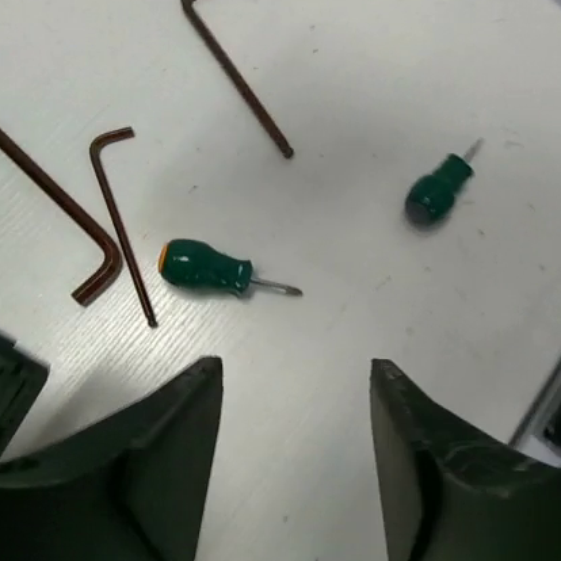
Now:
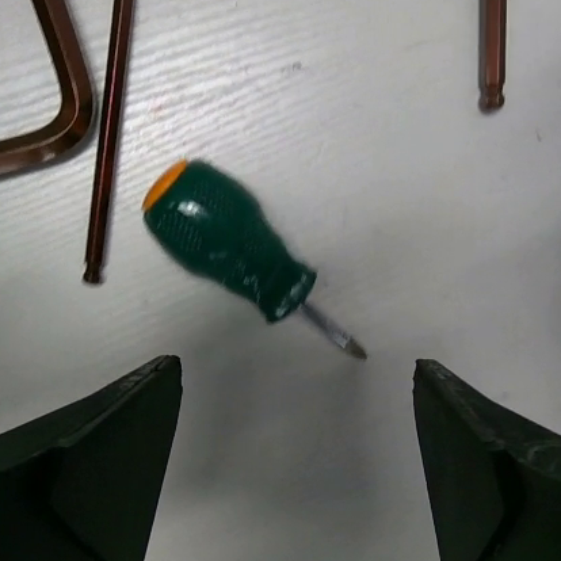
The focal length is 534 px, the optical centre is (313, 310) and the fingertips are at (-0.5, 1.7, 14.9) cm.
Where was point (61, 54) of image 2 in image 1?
[93, 231]
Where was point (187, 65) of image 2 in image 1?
[148, 216]
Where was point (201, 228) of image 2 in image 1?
[188, 264]
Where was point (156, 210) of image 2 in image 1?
[165, 265]
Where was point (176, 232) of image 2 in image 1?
[179, 270]
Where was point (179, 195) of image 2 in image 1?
[172, 254]
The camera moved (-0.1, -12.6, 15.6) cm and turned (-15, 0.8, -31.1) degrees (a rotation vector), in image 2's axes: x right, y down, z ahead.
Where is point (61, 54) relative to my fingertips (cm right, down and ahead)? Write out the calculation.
Match in image 1: (93, 231)
Lens distortion: small
With the camera's turn undone = (93, 231) rotated by (15, -0.8, 31.1) degrees = (181, -36)
Disparity in x = 181 − 61 = 120 px
Pixels from centre = 181 − 313 = -132 px
Depth = (focal length × move right − pixels from centre × move ahead) / disparity = (534 × (-0.1) − (-132) × 15.6) / 120 = (-53.4 − (-2059.2)) / 120 = 2005.8 / 120 = 16.7 cm
Right of the camera = (x − centre x) × depth / focal length = (61 − 313) × 16.7 / 534 = -7.9 cm
Down from the camera = (y − centre y) × depth / focal length = (54 − 310) × 16.7 / 534 = -8.0 cm
From the fingertips = (right, down, depth) − fingertips = (-7.9, -8.0, 16.7) − (-0.5, 1.7, 14.9) = (-7.4, -9.7, 1.8) cm
Would closing now pinch that exact spot? no
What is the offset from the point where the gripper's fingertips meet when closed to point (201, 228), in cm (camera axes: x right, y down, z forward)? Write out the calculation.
Match in image 1: (188, 264)
Lens distortion: small
With the camera's turn undone = (188, 264) rotated by (15, -0.8, 31.1) degrees = (255, 56)
Disparity in y = 56 − 228 = -172 px
Pixels from centre = 56 − 310 = -254 px
Depth = (focal length × move down − pixels from centre × move ahead) / disparity = (534 × (-12.6) − (-254) × 15.6) / (-172) = (-6728.4 − (-3962.4)) / (-172) = -2766 / (-172) = 16.1 cm
Right of the camera = (x − centre x) × depth / focal length = (201 − 313) × 16.1 / 534 = -3.4 cm
Down from the camera = (y − centre y) × depth / focal length = (228 − 310) × 16.1 / 534 = -2.5 cm
From the fingertips = (right, down, depth) − fingertips = (-3.4, -2.5, 16.1) − (-0.5, 1.7, 14.9) = (-2.9, -4.2, 1.2) cm
Would closing now pinch that exact spot? no
